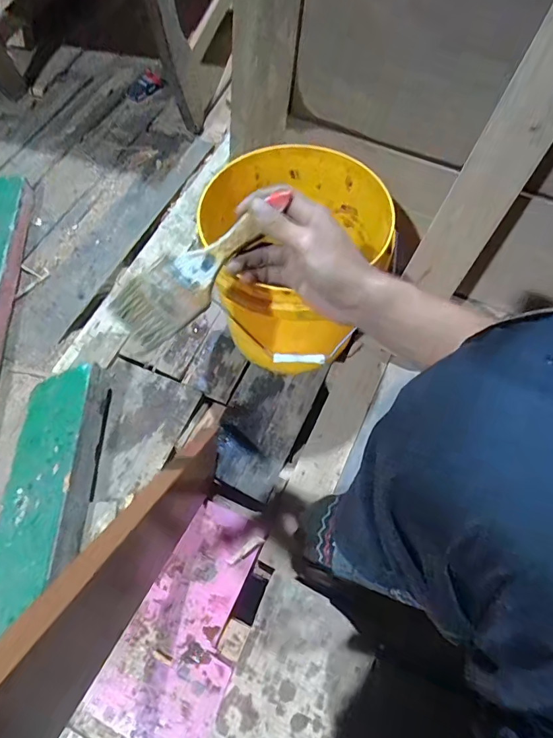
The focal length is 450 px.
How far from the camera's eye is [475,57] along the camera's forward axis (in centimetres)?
53.0

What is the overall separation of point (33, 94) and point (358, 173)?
997 mm

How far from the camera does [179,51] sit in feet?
2.90

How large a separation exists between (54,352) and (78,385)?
174 mm

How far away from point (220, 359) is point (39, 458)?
1.050ft

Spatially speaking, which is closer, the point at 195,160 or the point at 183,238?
the point at 183,238

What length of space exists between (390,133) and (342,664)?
86.7cm

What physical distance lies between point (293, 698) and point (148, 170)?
1023 mm

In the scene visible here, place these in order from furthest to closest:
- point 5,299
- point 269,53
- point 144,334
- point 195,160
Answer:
1. point 195,160
2. point 5,299
3. point 269,53
4. point 144,334

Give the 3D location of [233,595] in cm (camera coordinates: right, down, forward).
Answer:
(-5.8, 30.9, 60.7)

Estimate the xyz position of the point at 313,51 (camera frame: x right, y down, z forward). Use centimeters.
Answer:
(6.0, -52.0, 72.7)

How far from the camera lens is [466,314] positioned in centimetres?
38.2

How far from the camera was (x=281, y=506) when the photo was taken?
665mm

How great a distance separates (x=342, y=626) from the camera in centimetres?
57.9

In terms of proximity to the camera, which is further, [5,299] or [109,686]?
[5,299]

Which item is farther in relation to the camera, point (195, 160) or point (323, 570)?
point (195, 160)

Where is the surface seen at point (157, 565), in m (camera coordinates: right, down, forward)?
(-0.168, 0.277, 0.628)

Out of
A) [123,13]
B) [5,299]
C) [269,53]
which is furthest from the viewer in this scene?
[123,13]

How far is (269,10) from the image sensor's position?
69.0 cm

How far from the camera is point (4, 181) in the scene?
0.91 metres

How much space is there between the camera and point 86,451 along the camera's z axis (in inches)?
26.43

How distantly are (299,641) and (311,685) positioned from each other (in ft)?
0.16

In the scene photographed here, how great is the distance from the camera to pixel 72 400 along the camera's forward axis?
2.191 ft
